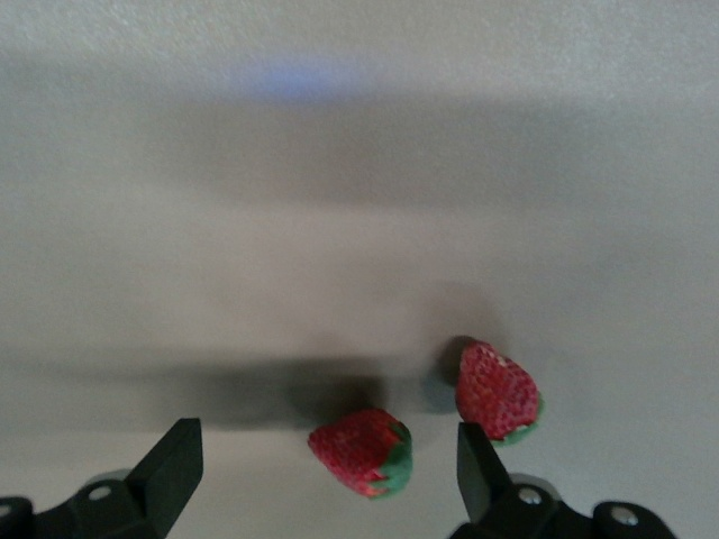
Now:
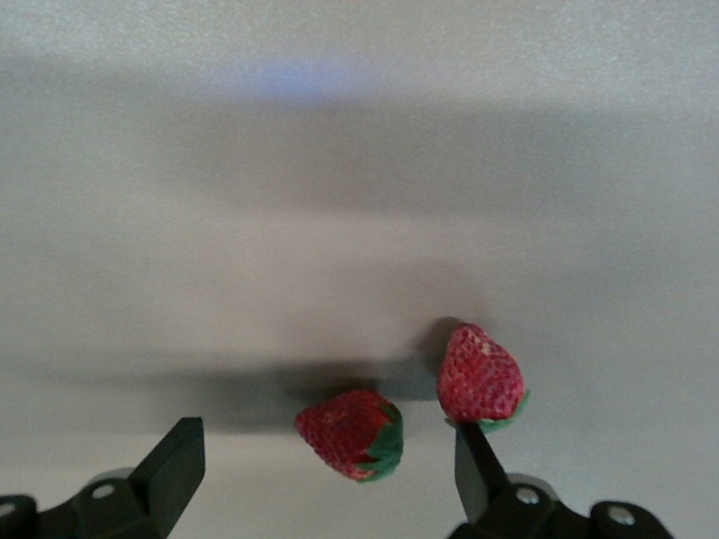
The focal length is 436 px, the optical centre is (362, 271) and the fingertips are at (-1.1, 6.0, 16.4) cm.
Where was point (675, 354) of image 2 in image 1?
[673, 354]
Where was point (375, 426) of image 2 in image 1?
[386, 445]
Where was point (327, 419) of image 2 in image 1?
[339, 439]
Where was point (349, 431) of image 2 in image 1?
[361, 451]
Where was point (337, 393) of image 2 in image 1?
[347, 409]
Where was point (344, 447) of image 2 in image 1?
[356, 466]
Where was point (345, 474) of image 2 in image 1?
[358, 491]
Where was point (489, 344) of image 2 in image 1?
[503, 357]
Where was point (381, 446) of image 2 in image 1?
[392, 465]
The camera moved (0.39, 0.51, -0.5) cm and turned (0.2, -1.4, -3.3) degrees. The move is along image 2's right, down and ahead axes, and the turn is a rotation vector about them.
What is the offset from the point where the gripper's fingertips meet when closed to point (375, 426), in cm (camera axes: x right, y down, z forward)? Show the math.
In image 1: (386, 445)
Lens distortion: small
With the camera's turn undone = (386, 445) rotated by (-0.2, 1.4, 3.3) degrees = (387, 448)
Parallax in y = 448 - 426 = 22 px
Pixels from centre = 448 - 271 = 177 px
Depth = (focal length * move down - pixels from centre * move ahead) / parallax = (436 * 0.51 - 177 * (-0.5)) / 22 = (222.36 - (-88.5)) / 22 = 310.86 / 22 = 14.1 cm
Right of the camera = (x - centre x) * depth / focal length = (375 - 362) * 14.1 / 436 = 0.4 cm
Down from the camera = (y - centre y) * depth / focal length = (426 - 271) * 14.1 / 436 = 5.0 cm
Offset = (right, down, depth) - fingertips = (0.4, 5.0, 14.1) - (-1.1, 6.0, 16.4) = (1.5, -1.0, -2.3) cm
If I closed now, would that point be between the fingertips? maybe
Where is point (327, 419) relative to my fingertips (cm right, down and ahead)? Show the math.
In image 1: (339, 439)
Lens distortion: small
With the camera's turn undone = (339, 439) rotated by (-0.2, 1.4, 3.3) degrees = (340, 439)
Parallax in y = 439 - 419 = 20 px
Pixels from centre = 439 - 271 = 168 px
Depth = (focal length * move down - pixels from centre * move ahead) / parallax = (436 * 0.51 - 168 * (-0.5)) / 20 = (222.36 - (-84)) / 20 = 306.36 / 20 = 15.3 cm
Right of the camera = (x - centre x) * depth / focal length = (327 - 362) * 15.3 / 436 = -1.2 cm
Down from the camera = (y - centre y) * depth / focal length = (419 - 271) * 15.3 / 436 = 5.2 cm
Offset = (right, down, depth) - fingertips = (-1.2, 5.2, 15.3) - (-1.1, 6.0, 16.4) = (-0.1, -0.8, -1.1) cm
If I closed now, would that point be between the fingertips? yes
